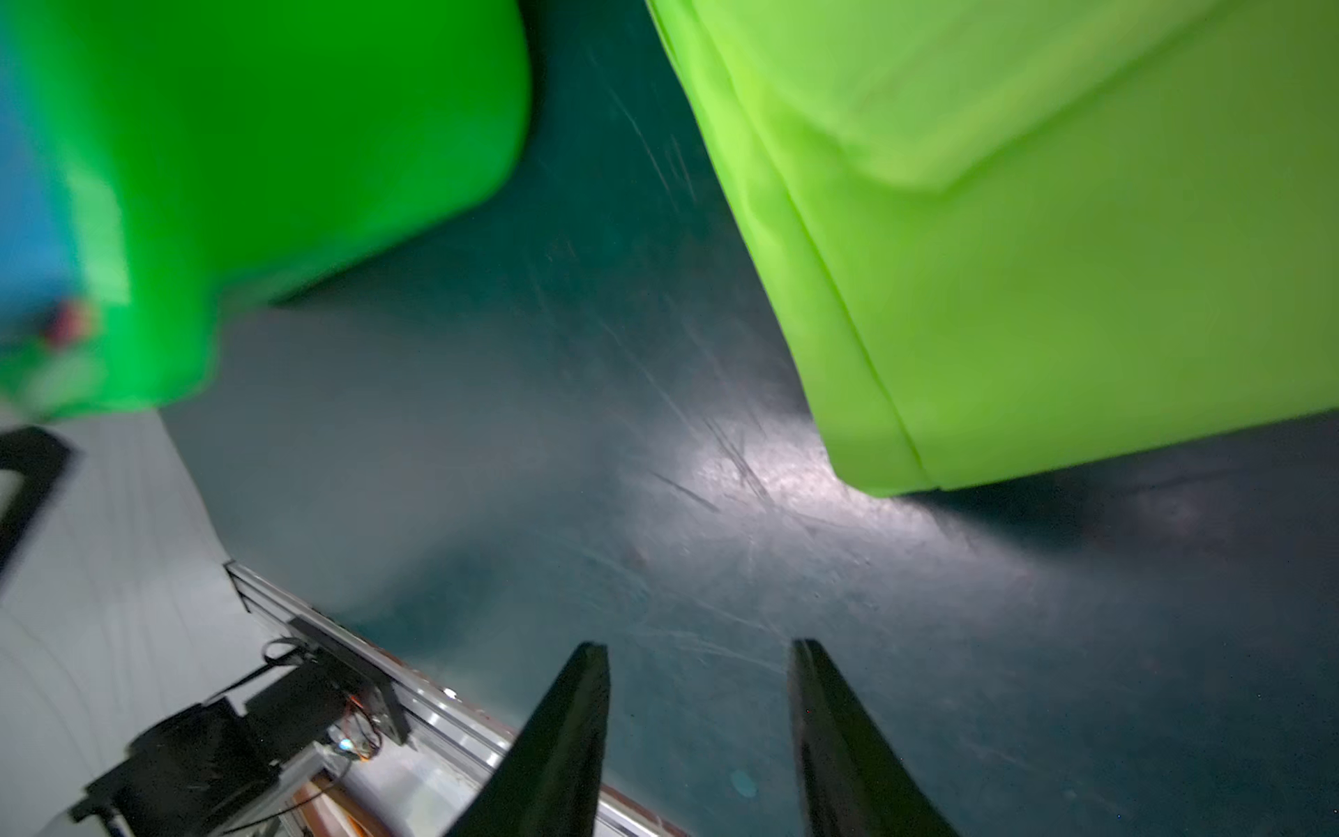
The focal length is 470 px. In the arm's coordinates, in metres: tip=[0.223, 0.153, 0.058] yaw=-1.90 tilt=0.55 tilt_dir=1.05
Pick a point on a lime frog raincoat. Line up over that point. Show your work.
Lime frog raincoat: pixel (1050, 253)
Spot straight below the gripper: (774, 535)
Offset right in the picture: about 0.047 m
Offset up in the picture: about 0.076 m
Picture right, in the arm's axes = (cos(yaw), sin(yaw)) = (cos(-1.90), sin(-1.90)) = (-0.323, -0.946)
Picture up, in the arm's axes = (-sin(yaw), cos(yaw)) = (0.946, -0.323)
Move = offset right * picture right + offset up * picture up = 0.047 * (-0.323, -0.946) + 0.076 * (0.946, -0.323) = (0.057, -0.069) m
Goal = tip + move = (0.223, 0.153) + (0.057, -0.069) = (0.280, 0.084) m
Length of the move = sqrt(0.057^2 + (-0.069)^2) = 0.089 m
Already lined up (within 0.02 m)? 0.089 >= 0.02, so no
